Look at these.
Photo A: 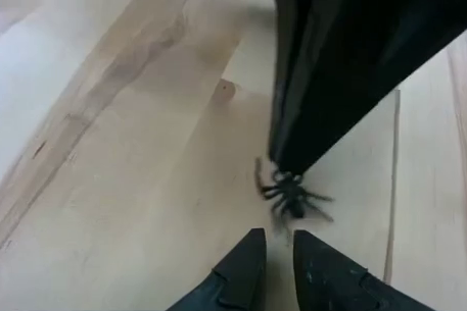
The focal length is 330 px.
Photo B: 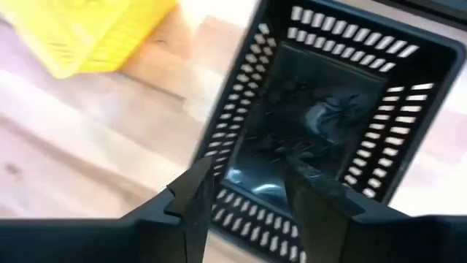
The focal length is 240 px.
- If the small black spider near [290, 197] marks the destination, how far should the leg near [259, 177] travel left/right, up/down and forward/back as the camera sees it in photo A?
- right: 1.1 centimetres, down: 0.8 centimetres, back: 0.4 centimetres
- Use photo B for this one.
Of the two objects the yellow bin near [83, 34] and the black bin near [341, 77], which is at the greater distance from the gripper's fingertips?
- the yellow bin
